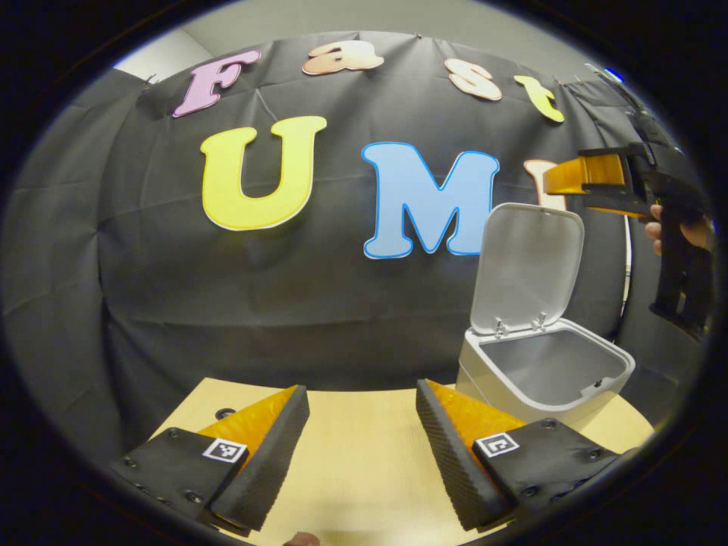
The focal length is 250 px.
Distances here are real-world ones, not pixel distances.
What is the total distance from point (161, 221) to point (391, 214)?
2.231 feet

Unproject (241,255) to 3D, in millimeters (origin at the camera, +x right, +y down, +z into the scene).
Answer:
(-317, -52, 572)

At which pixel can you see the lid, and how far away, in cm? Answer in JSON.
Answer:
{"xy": [528, 262], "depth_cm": 29.5}

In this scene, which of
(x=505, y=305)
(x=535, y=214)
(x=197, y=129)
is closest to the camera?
(x=535, y=214)

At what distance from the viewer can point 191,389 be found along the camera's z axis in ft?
2.045

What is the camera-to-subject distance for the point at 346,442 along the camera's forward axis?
0.377 metres

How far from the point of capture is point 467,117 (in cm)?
54.6

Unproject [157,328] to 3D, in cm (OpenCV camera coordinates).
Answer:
(-69.9, 20.9, 58.0)

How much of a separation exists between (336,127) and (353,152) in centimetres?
10.4

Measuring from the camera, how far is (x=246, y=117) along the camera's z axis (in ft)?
1.676

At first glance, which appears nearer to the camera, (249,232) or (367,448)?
(367,448)

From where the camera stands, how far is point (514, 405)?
171 mm

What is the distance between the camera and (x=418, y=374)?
25.19 inches

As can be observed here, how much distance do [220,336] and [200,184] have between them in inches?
19.79

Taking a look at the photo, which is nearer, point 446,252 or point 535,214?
point 535,214

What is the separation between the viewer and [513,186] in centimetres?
58.0

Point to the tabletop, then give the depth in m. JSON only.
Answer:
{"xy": [357, 455], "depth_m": 0.340}

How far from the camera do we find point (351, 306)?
1.990 ft

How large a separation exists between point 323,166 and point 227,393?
0.734 metres
